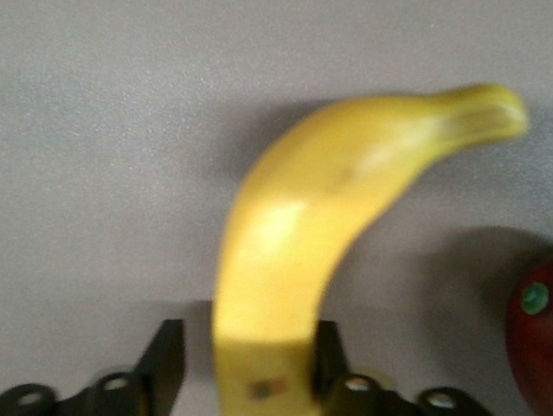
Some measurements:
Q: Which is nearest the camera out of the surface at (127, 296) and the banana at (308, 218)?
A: Looks like the banana at (308, 218).
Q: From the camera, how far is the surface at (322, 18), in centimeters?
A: Somewhere near 15.6 cm.
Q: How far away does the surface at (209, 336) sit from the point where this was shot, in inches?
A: 7.0 in, roughly.
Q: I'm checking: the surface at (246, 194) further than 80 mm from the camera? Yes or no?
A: yes
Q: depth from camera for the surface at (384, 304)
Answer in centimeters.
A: 17.1 cm, roughly.
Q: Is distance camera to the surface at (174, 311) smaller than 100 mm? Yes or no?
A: no
